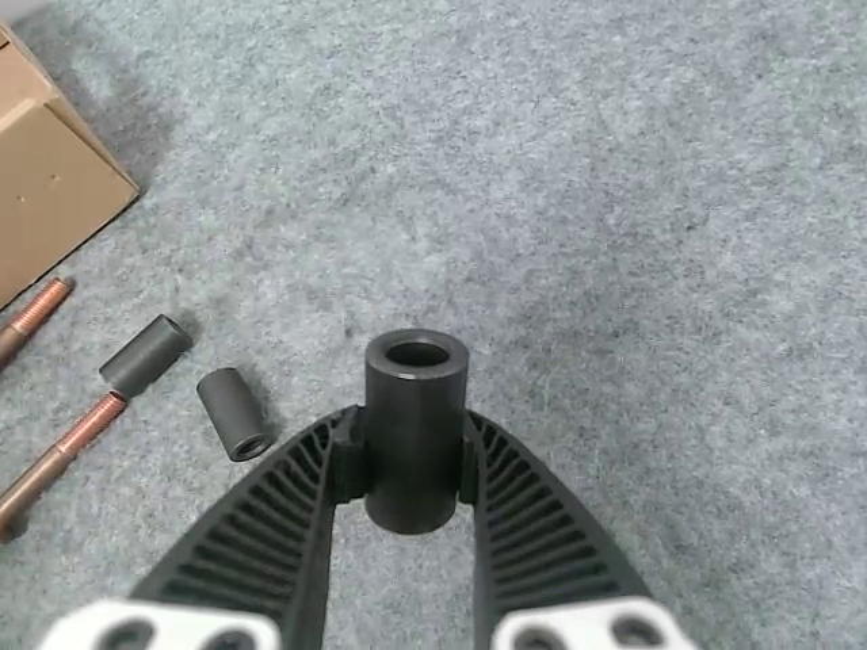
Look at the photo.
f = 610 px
[request] Compute the real length of the loose sleeve at (236, 413).
1: 2.2in 2: 1.5in
[reply] 2
[request] How far off is the loose sleeve at (236, 413) from whoever took this picture?
1: 9.2in 2: 1.2in 3: 4.6in 4: 2.3in
[reply] 1
[request] What's nearer the camera in this picture, the upright black sleeve at (413, 431) or the sleeved bolt at (83, 431)?
1: the upright black sleeve 2: the sleeved bolt
[reply] 1
